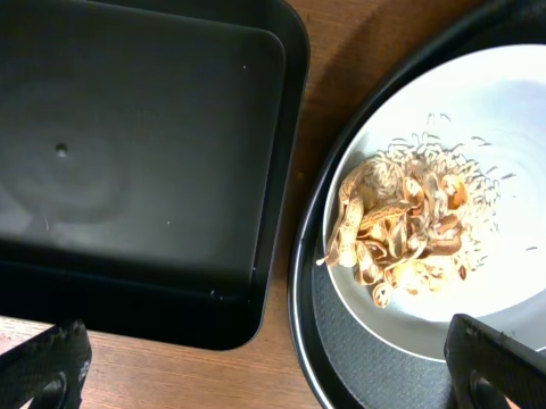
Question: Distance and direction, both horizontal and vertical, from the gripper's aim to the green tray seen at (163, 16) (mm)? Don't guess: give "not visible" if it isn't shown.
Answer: not visible

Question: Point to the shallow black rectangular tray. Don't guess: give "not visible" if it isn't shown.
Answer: (76, 148)

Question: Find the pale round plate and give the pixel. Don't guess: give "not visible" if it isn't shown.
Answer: (543, 148)

